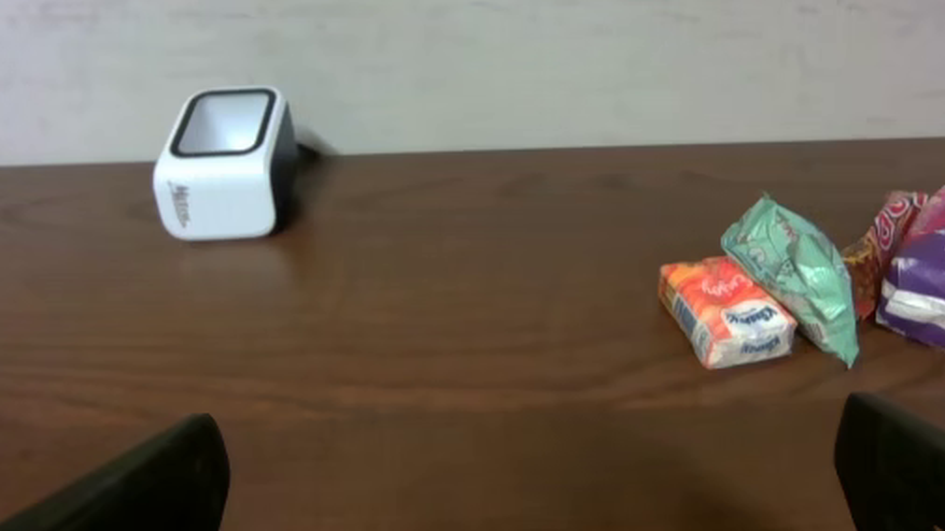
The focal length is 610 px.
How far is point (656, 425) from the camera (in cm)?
31.2
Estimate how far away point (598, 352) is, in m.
0.360
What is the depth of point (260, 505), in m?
0.277
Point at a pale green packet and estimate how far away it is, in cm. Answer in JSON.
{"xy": [774, 242], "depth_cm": 37.6}
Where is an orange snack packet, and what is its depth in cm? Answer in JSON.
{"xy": [736, 324], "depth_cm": 34.0}
